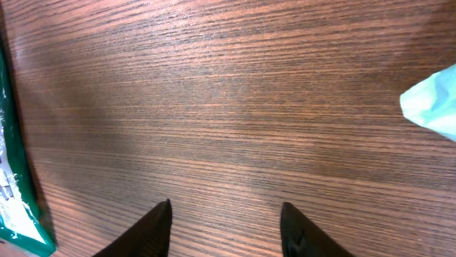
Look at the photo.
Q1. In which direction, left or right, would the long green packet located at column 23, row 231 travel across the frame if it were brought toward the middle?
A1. right

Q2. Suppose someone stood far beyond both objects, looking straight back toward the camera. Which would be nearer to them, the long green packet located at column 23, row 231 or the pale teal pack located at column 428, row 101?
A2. the long green packet

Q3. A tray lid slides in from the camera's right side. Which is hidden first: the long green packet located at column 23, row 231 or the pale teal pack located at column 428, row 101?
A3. the pale teal pack

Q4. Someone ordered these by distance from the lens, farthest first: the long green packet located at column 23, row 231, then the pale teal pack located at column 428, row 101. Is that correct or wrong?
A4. correct

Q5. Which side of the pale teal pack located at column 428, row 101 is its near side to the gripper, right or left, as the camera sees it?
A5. left

